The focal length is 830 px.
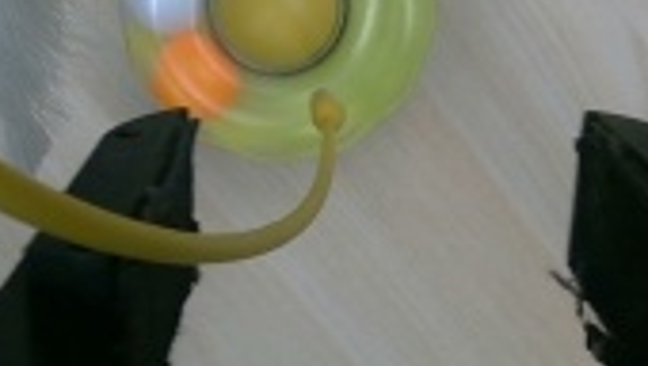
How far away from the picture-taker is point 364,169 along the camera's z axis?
28.9 cm

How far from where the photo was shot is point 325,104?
22.6 centimetres

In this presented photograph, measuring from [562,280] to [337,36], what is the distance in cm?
14.4

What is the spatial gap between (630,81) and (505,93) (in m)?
0.046

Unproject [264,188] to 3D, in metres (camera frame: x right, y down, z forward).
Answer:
(-0.020, 0.002, 0.287)

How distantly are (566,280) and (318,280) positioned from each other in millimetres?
92

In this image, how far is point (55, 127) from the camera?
27.3 cm

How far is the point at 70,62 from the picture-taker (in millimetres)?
267

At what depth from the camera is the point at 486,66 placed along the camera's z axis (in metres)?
0.284

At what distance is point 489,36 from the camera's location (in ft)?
0.923

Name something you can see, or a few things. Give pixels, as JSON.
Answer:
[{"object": "yellow ring toy", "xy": [280, 9]}]

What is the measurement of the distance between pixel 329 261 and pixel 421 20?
0.104 m

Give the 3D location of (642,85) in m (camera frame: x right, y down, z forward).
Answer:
(0.113, -0.035, 0.293)

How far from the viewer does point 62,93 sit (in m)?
0.270

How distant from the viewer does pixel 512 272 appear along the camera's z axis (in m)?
0.307
